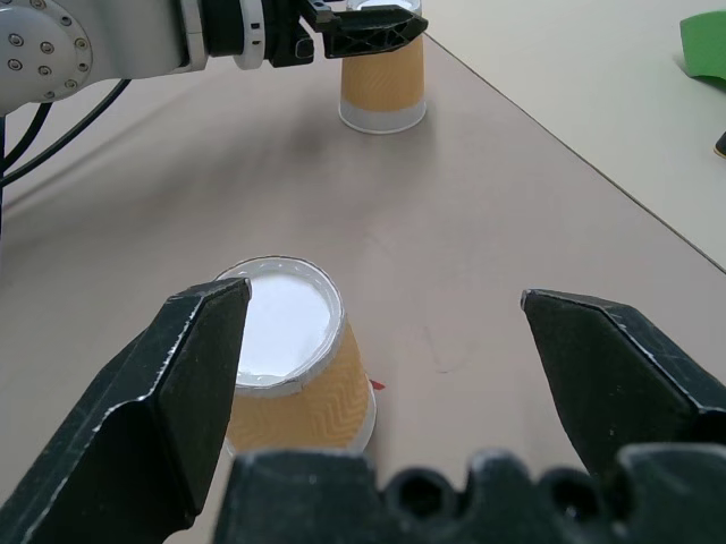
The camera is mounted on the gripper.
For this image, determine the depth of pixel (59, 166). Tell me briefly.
About 12.8 in.
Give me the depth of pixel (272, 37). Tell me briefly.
Approximately 10.7 in.
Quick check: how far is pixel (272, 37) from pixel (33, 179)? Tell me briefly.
Close to 7.9 in.
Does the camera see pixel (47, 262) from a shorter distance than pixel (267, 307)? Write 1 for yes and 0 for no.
0
